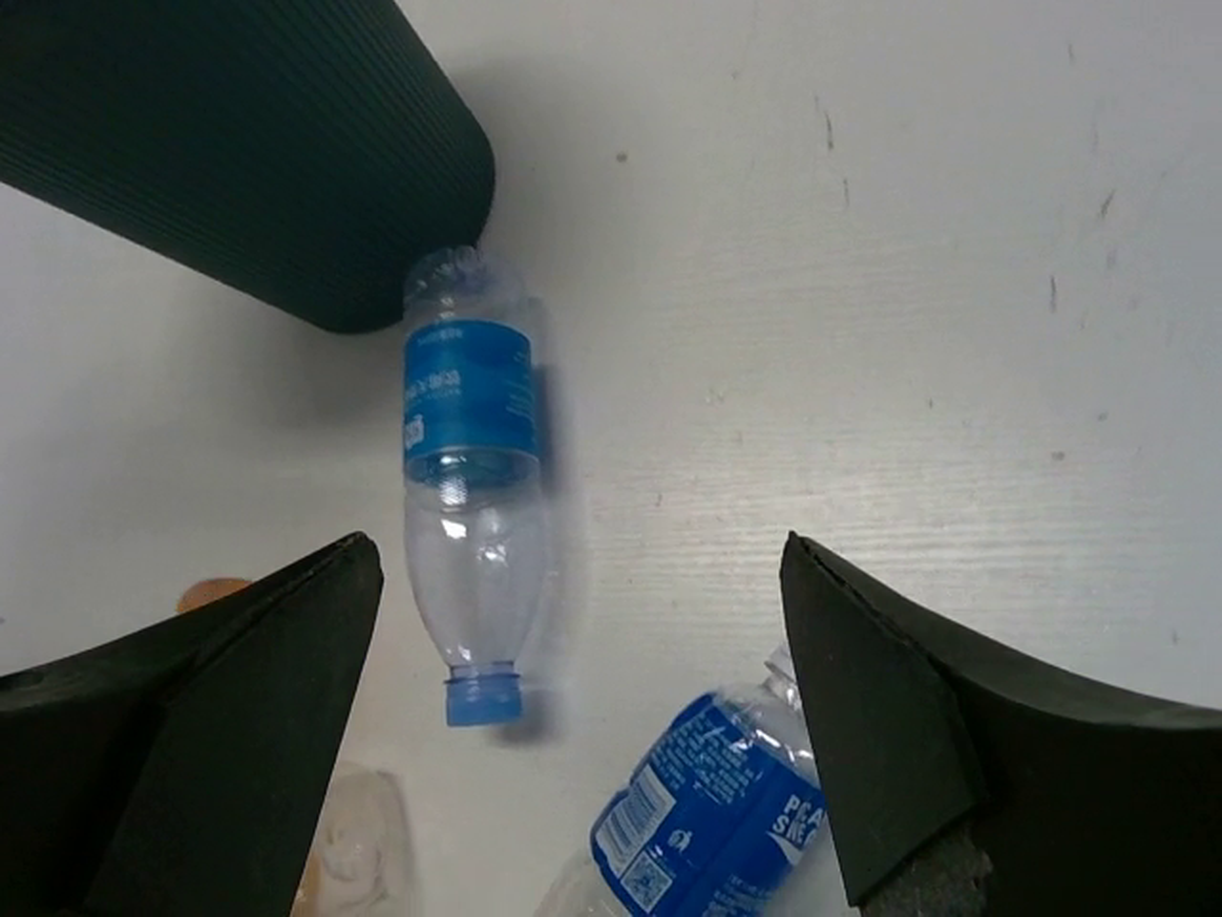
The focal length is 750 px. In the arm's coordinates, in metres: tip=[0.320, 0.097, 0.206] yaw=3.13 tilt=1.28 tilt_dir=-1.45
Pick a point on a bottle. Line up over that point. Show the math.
Bottle: at (472, 491)
Going straight down, the gripper lands at: (774, 657)
Offset right in the picture ≈ -0.120 m
Offset up in the picture ≈ 0.072 m
Picture right, in the arm's axes = (cos(yaw), sin(yaw)) = (cos(3.13), sin(3.13)) = (-1.000, 0.012)
Picture up, in the arm's axes = (-sin(yaw), cos(yaw)) = (-0.012, -1.000)
Move = offset right * picture right + offset up * picture up = -0.120 * (-1.000, 0.012) + 0.072 * (-0.012, -1.000) = (0.119, -0.073) m
Goal = tip + move = (0.320, 0.097) + (0.119, -0.073) = (0.439, 0.024) m
Length of the move = sqrt(0.119^2 + (-0.073)^2) = 0.140 m
Lined up before the move (within 0.02 m)? 0.140 >= 0.02, so no
